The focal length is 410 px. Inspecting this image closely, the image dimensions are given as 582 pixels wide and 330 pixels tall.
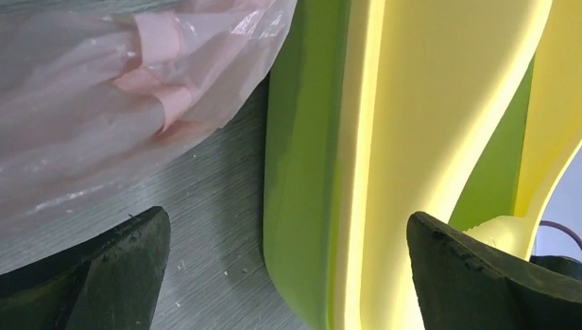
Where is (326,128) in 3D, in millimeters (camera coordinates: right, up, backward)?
(17, 18, -197)

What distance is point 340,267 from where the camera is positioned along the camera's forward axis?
0.19 m

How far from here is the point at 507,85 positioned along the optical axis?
0.16 m

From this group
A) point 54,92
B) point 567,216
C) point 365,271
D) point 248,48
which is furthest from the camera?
point 567,216

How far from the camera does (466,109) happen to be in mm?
165

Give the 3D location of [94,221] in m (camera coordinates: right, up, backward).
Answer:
(-0.094, -0.027, -0.194)

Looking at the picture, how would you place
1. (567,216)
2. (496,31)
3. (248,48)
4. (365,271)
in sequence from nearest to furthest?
(248,48) → (496,31) → (365,271) → (567,216)

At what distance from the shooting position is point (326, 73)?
0.646ft

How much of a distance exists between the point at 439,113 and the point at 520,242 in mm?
258

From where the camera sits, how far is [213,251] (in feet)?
0.80

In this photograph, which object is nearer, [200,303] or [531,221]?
[200,303]

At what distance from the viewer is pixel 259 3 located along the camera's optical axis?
0.272 feet

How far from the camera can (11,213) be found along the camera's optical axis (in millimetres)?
45

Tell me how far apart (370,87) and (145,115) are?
134 millimetres

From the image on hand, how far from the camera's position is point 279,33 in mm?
91

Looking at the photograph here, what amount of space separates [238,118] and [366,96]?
9.3 centimetres

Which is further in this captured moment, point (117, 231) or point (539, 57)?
point (539, 57)

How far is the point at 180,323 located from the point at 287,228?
3.28 inches

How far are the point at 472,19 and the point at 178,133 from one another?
141 mm

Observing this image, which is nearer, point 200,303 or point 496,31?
point 496,31

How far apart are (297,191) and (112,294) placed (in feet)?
0.43

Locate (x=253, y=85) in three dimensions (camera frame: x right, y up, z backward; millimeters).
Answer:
(-8, 16, -83)

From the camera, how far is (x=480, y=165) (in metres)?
0.40
